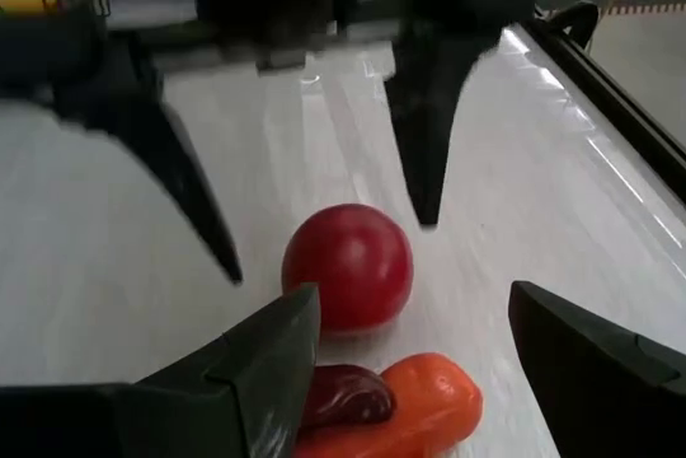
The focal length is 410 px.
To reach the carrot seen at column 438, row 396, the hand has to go right.
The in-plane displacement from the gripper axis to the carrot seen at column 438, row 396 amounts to 0.016m to the right and 0.071m down.
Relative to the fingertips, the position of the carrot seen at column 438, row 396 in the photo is lower.
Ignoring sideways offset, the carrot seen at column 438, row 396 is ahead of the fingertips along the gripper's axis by 0.045m.
